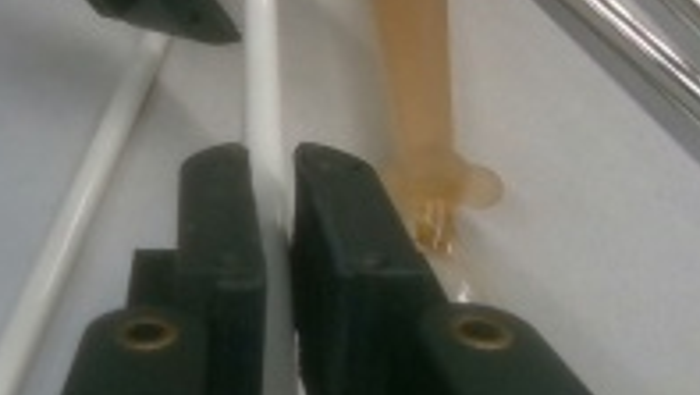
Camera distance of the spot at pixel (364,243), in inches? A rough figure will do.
3 inches
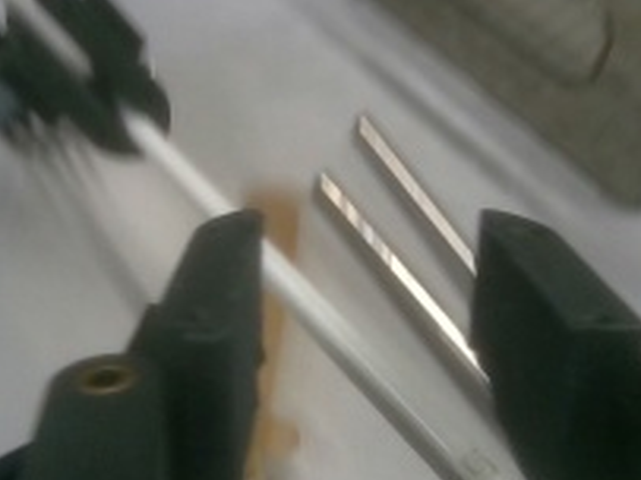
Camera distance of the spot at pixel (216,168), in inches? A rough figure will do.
9 inches
